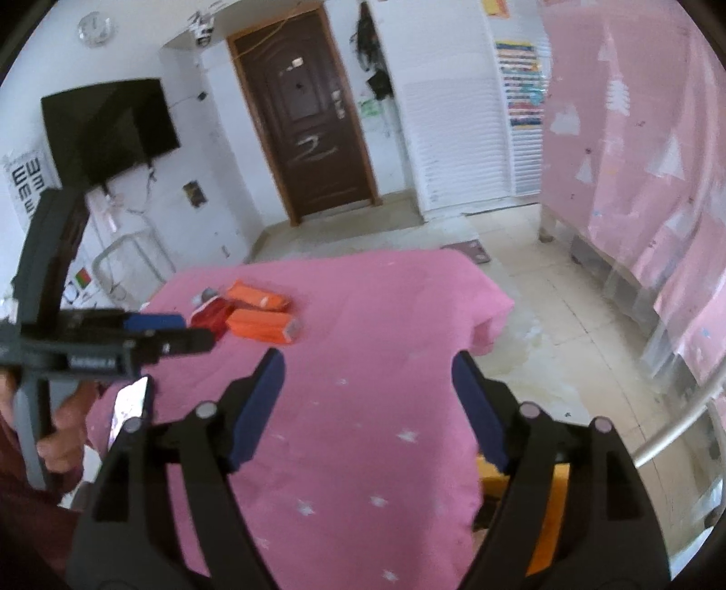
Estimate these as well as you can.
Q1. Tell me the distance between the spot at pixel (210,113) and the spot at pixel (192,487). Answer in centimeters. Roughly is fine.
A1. Best guess: 261 centimeters.

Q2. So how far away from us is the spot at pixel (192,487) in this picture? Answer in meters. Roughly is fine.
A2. It's about 0.04 meters away.

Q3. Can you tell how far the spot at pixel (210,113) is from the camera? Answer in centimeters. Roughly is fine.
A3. The camera is 175 centimeters from the spot at pixel (210,113).

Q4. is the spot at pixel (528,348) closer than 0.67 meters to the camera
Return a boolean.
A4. False

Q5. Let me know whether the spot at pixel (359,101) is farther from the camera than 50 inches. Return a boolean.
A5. True

